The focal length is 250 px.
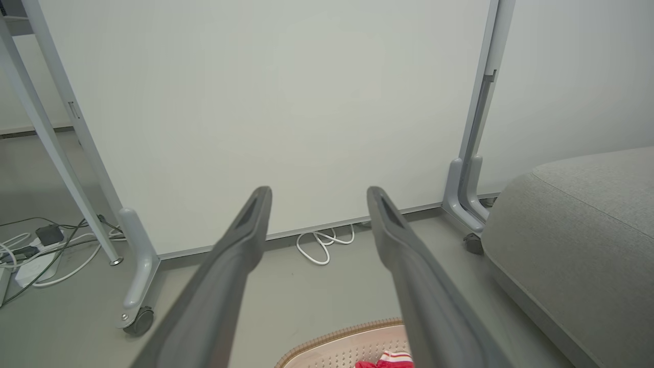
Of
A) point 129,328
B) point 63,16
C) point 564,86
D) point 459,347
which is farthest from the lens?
point 564,86

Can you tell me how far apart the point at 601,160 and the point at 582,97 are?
471 mm

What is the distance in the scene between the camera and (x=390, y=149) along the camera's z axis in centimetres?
72.4

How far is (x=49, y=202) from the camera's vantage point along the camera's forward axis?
112.0 centimetres

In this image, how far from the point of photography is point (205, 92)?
546 mm

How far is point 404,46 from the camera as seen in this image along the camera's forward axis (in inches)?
23.73

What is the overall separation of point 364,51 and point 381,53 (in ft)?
0.144

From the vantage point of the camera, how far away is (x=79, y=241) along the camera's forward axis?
874mm

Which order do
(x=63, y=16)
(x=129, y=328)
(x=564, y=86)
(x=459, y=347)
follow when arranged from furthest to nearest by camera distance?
(x=564, y=86) > (x=129, y=328) > (x=63, y=16) > (x=459, y=347)

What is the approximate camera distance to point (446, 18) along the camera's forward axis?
595 millimetres

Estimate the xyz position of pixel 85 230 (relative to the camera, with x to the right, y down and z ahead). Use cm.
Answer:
(-93.0, 21.3, 92.1)

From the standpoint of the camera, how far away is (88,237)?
2.912 feet

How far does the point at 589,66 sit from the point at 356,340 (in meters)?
1.058

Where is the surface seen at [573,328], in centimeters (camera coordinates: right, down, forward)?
(42.8, 26.7, 40.6)

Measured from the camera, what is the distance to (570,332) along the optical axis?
0.411 meters

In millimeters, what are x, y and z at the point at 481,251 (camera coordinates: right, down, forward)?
(466, 229, 744)

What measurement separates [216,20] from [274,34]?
115mm

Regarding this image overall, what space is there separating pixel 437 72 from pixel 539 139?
19.89 inches

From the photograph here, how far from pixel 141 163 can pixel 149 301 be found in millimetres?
379

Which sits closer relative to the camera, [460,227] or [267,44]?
[267,44]

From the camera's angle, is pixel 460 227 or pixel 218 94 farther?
pixel 460 227

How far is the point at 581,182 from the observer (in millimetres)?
439

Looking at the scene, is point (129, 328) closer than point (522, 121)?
Yes
